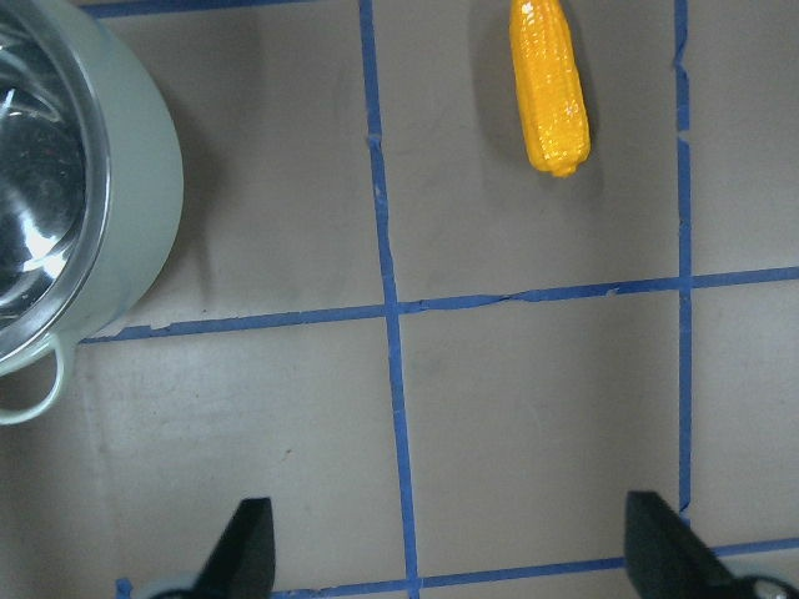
you're the gripper. is the corn located at (x=553, y=115) less than 0.7 m from your fingertips?
yes
